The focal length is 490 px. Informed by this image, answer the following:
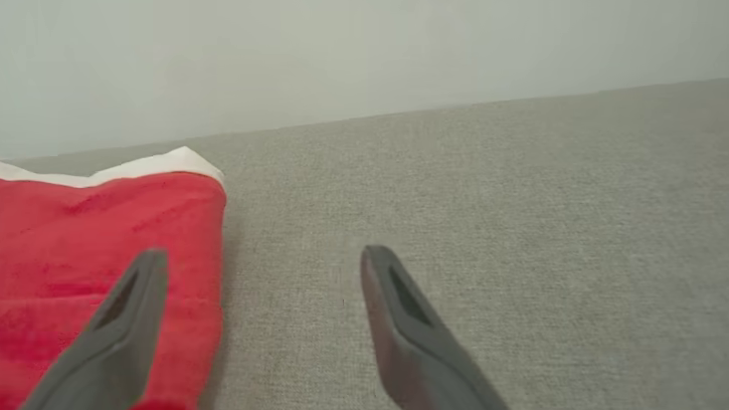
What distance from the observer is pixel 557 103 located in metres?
0.389

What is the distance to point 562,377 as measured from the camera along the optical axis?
0.591 ft

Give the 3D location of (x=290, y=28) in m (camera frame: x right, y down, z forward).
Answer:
(-0.080, -0.192, 0.543)

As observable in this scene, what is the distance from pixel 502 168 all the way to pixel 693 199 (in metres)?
0.091

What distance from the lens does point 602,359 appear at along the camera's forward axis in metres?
0.185

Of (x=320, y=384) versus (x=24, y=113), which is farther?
(x=24, y=113)

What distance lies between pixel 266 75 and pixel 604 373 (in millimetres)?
482

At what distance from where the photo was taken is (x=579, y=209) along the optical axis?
0.259 metres

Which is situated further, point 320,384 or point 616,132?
point 616,132

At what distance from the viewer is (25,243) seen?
198 millimetres

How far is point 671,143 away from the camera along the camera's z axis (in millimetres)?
312

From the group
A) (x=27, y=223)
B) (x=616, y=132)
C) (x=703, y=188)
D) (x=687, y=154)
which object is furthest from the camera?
(x=616, y=132)

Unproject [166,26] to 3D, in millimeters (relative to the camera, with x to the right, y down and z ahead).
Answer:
(-223, -204, 543)

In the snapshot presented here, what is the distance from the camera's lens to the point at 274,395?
180 mm

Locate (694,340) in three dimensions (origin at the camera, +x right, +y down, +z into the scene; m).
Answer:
(0.118, 0.049, 0.190)

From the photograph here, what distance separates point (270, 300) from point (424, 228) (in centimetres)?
8.8

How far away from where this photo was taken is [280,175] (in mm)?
328

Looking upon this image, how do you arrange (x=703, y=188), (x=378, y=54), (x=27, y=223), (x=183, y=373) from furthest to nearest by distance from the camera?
1. (x=378, y=54)
2. (x=703, y=188)
3. (x=27, y=223)
4. (x=183, y=373)

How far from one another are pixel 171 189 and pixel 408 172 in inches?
5.79

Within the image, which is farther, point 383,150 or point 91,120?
point 91,120

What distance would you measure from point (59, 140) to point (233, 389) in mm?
582

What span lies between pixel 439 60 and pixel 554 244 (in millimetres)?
360

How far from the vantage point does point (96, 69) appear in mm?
568
